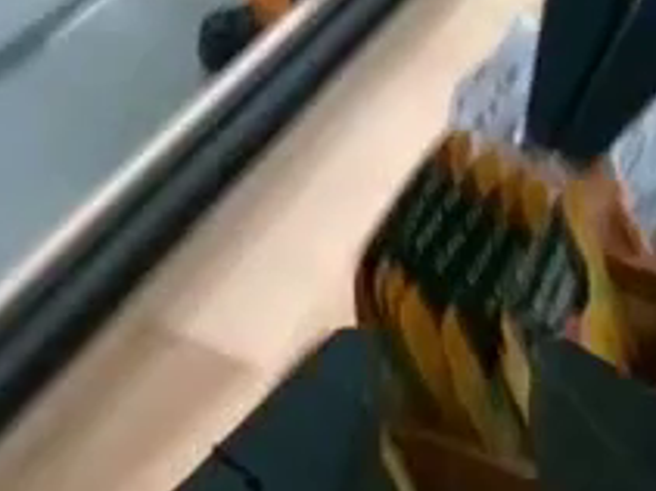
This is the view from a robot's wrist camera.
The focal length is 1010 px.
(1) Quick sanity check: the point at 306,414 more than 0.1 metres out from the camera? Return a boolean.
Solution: False
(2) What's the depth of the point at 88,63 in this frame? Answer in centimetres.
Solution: I'd estimate 190.5 centimetres.
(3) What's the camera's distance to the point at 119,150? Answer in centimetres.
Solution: Close to 170.8 centimetres.
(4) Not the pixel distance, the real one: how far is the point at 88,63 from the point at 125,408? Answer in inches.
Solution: approx 67.0 inches
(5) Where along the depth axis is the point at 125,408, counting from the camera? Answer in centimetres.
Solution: 29.7 centimetres, roughly.
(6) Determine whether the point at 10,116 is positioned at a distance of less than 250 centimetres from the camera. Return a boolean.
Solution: True
